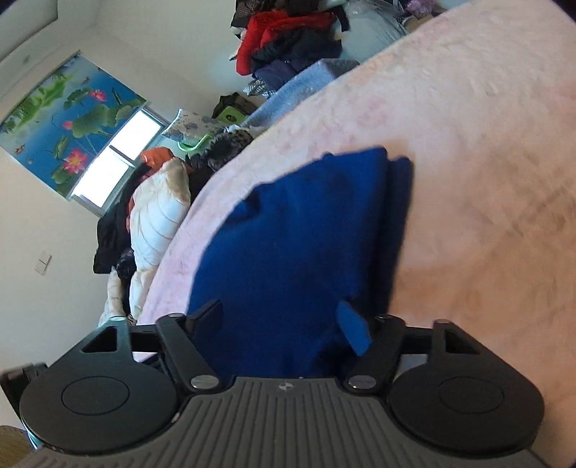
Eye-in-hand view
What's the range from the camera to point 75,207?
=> Roughly 160.0 cm.
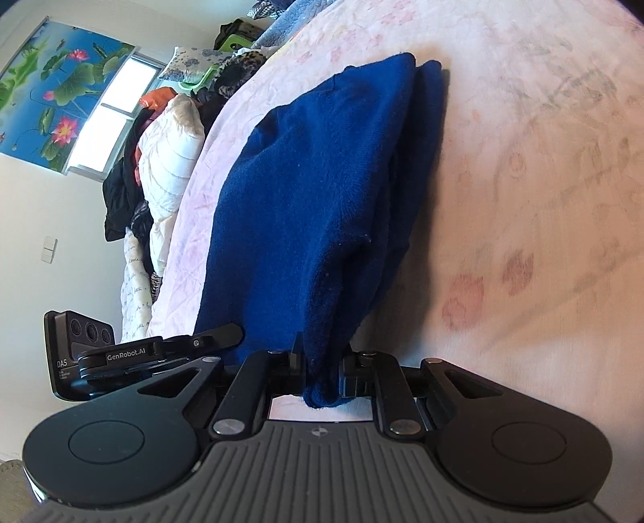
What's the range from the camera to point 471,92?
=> Roughly 14.2 cm.
